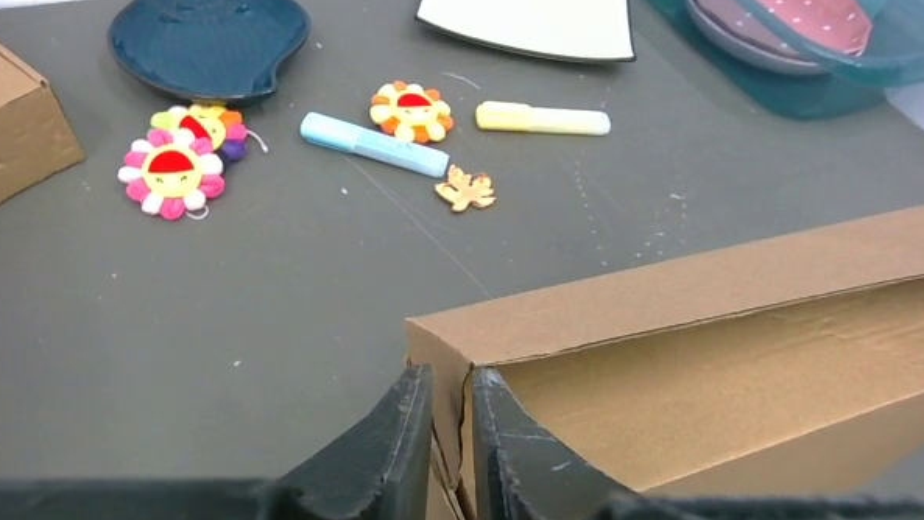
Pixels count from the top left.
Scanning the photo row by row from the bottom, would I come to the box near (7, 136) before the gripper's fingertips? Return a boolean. False.
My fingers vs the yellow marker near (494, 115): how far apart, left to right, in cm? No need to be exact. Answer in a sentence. The lateral shift required before the jaws line up with the yellow marker near (494, 115) is 4cm right.
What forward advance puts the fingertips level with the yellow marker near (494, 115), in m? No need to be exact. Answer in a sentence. The remaining forward travel before the fingers are even with the yellow marker near (494, 115) is 0.37m.
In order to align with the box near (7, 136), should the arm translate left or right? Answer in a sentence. Compared with the jaws, the box near (7, 136) is off to the left.
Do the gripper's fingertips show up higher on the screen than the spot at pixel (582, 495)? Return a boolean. True.
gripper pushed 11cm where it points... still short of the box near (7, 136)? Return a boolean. True
